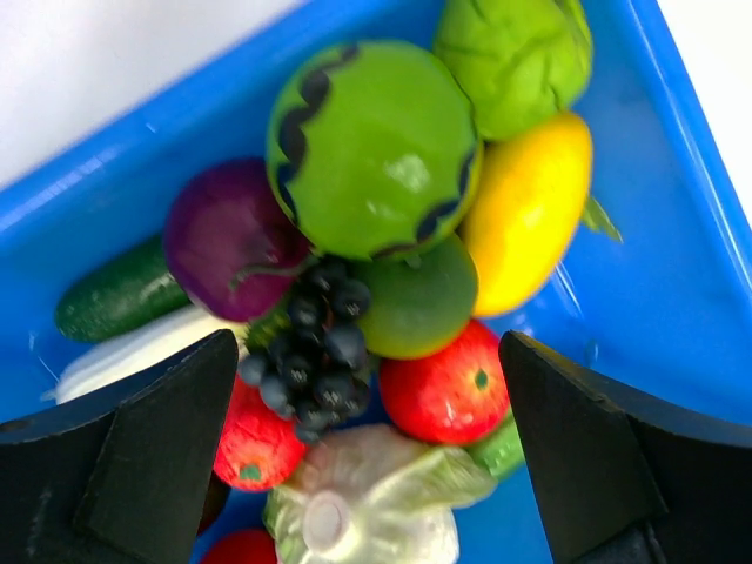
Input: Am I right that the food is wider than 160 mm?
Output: nope
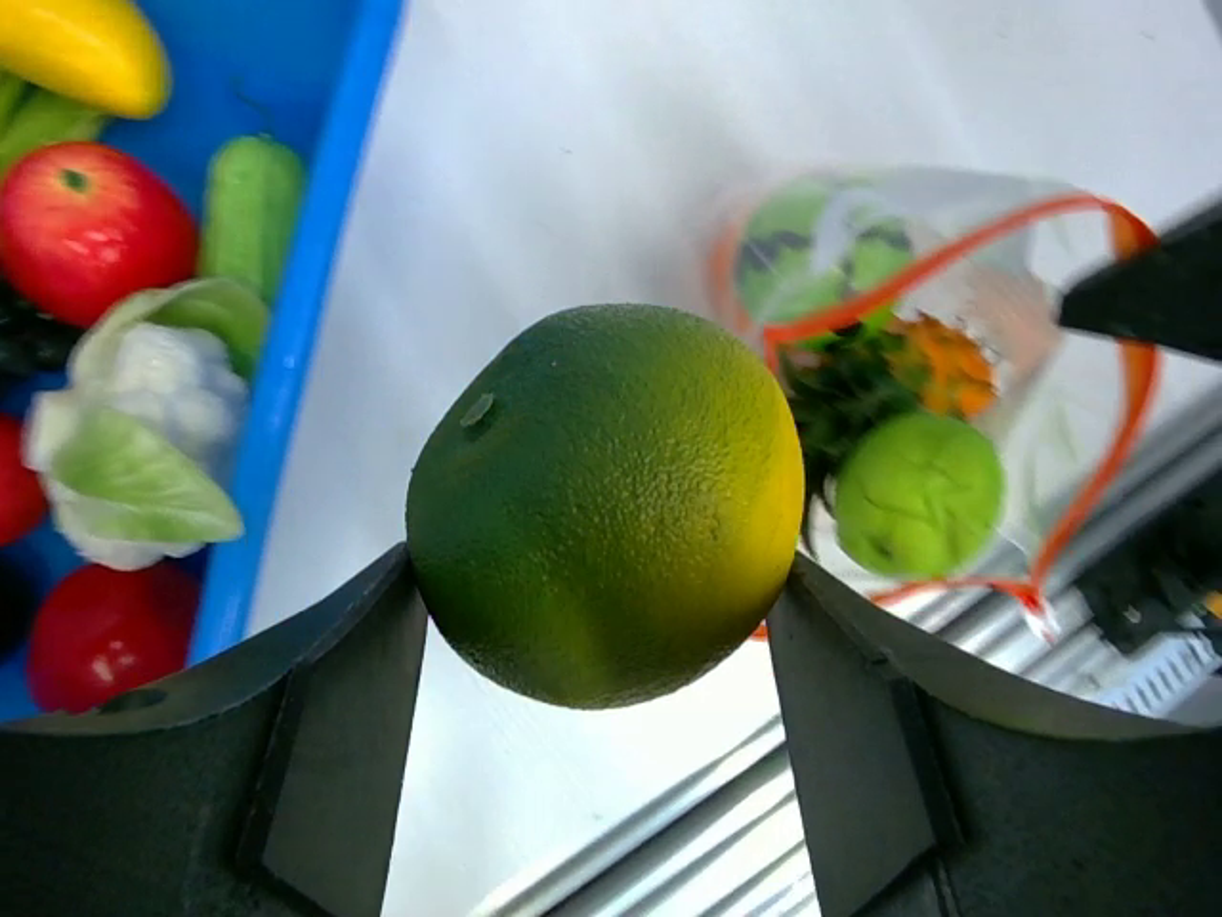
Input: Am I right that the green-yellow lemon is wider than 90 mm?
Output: nope
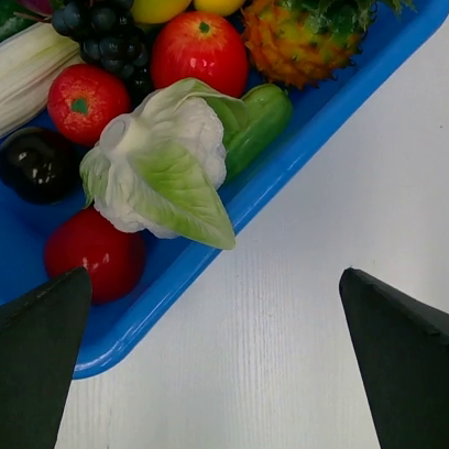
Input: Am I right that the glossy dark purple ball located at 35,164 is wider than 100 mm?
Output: nope
